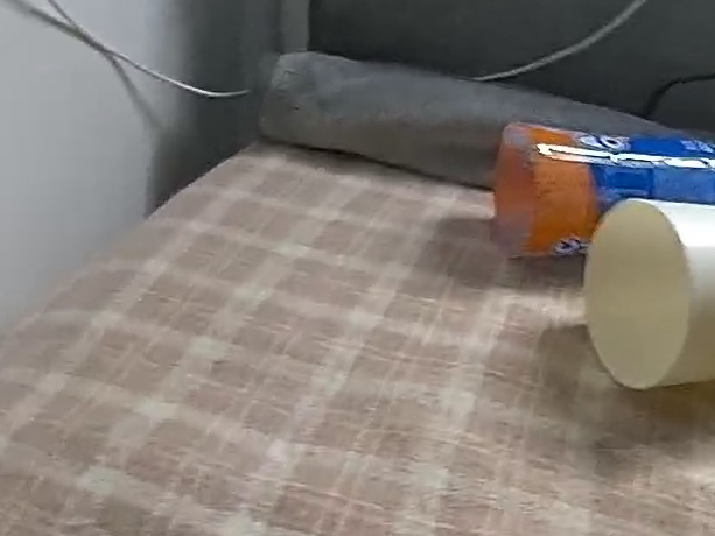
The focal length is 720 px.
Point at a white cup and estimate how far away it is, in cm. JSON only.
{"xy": [694, 290], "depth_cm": 24.1}
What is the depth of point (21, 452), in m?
0.208
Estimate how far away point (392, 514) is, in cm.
21.8
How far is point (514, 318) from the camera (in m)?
0.311
